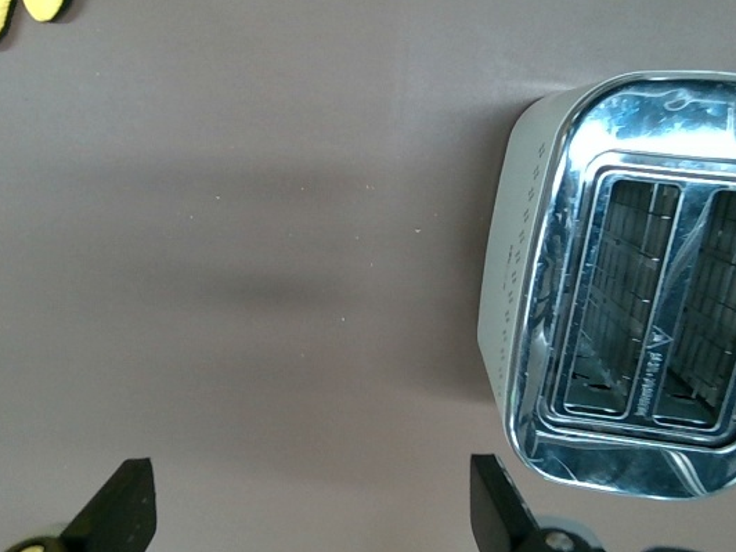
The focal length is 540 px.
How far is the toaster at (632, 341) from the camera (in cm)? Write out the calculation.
True span ≈ 24.7 cm
Opposite edges: (632, 74), (632, 494)
Apparent span = 494 - 74 = 420 px
Distance = focal length × true span / apparent span = 540 × 24.7 / 420 = 31.8 cm
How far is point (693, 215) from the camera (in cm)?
28.3
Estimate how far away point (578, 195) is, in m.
0.288
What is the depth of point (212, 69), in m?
0.470
